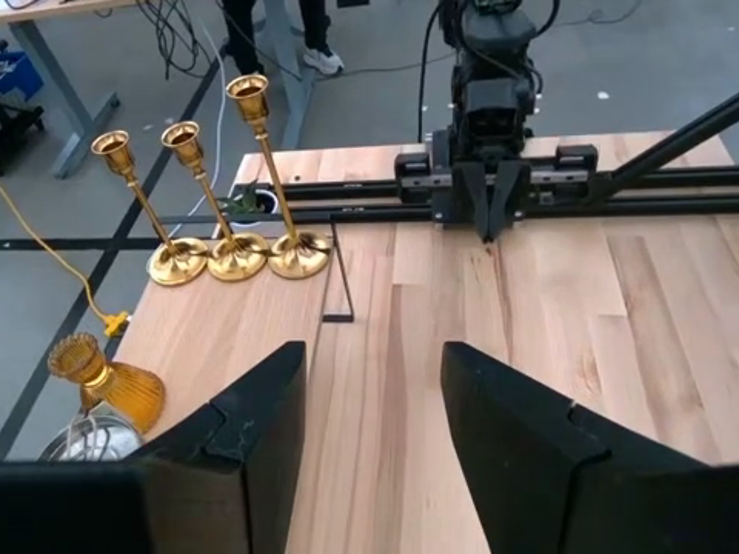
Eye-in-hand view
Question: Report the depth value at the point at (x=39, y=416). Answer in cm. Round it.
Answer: The point at (x=39, y=416) sits about 153 centimeters away.

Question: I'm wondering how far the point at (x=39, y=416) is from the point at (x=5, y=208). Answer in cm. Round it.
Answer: The distance is about 130 centimeters.

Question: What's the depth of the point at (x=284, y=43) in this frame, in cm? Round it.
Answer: The depth is 251 centimeters.

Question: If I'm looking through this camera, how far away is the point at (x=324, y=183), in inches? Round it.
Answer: Roughly 32 inches from the viewpoint.

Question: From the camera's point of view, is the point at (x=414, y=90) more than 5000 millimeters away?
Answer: No

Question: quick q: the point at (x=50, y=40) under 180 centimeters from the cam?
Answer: No

